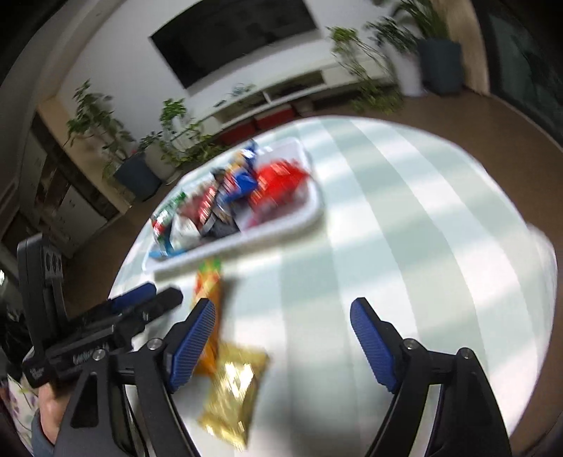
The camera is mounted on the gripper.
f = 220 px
the spot at pixel (379, 278) depth (from camera)	167 mm
the spot at pixel (209, 85) depth	1555 mm
the spot at pixel (254, 82) distance from viewpoint	1575 mm
the spot at pixel (334, 102) depth	1620 mm
